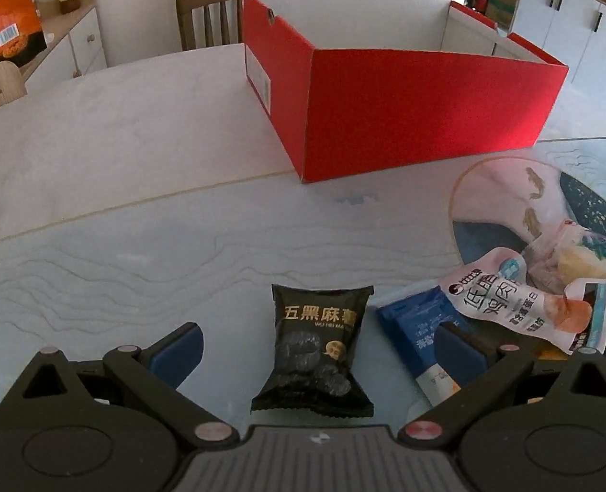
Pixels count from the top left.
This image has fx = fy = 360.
For this image, determine the depth of the spot at (594,281). Measure in meters.

0.171 m

Depth of the spot at (27,155) from the viewer, in meters?

0.296 m

Work out how far the spot at (574,336) is from the camera's viewpoint. Measure in meters.

0.148 m

